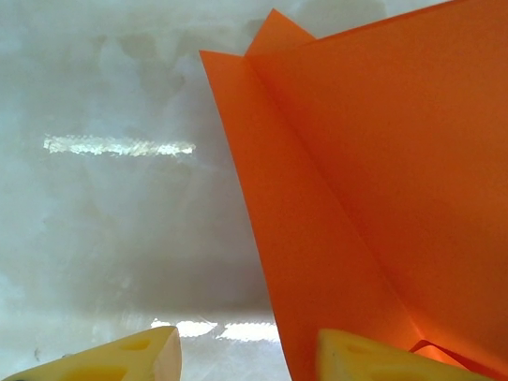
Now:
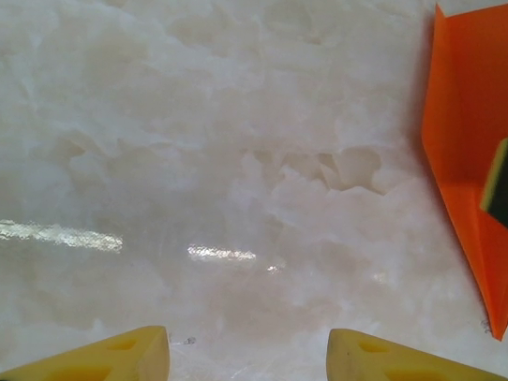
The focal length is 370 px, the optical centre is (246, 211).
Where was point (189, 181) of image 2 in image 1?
[11, 113]
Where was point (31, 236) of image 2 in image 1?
out of view
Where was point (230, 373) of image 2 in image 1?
out of view
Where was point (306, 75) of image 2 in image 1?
out of view
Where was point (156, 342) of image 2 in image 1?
on the gripper
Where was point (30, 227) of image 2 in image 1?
out of view
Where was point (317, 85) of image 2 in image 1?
out of view
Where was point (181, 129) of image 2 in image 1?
out of view
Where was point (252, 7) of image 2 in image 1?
out of view
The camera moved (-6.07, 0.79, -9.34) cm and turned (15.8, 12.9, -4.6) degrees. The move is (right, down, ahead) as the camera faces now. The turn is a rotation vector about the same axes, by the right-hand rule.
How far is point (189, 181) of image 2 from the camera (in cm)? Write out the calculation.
In image 1: (11, 113)
Lens distortion: small
Without the rotation = (11, 113) rotated by (-15.8, -12.9, 4.6) degrees = (-106, 185)
Parallax in x = -106 - 189 = -295 px
Pixels from centre = -106 - 246 = -352 px
Depth = (focal length × move right - pixels from centre × move ahead) / parallax = (370 × (-6.07) - (-352) × (-9.34)) / (-295) = (-2245.9 - 3287.68) / (-295) = -5533.58 / (-295) = 18.8 cm
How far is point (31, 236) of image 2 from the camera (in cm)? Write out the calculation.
In image 1: out of view, so can't triangulate
Depth ≈ 16.7 cm
